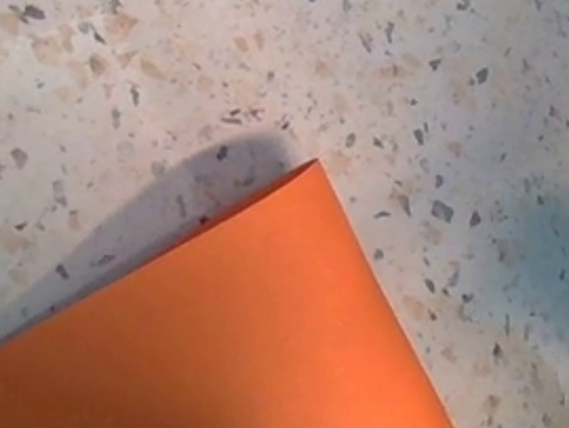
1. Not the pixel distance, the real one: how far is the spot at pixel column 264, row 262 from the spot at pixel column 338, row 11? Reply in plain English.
Approximately 44mm.
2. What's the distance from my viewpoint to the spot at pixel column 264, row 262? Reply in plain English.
The camera is 109mm from the spot at pixel column 264, row 262.
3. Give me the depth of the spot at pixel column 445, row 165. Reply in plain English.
137mm or so.
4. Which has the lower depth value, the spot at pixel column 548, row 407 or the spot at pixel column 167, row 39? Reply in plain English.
The spot at pixel column 167, row 39 is closer.
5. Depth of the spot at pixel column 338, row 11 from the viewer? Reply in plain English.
I'd say 129mm.
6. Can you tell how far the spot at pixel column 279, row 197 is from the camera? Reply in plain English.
It's about 111mm away.
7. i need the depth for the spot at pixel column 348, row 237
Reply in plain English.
118mm, roughly.
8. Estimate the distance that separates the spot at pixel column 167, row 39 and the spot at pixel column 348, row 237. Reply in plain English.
roughly 37mm
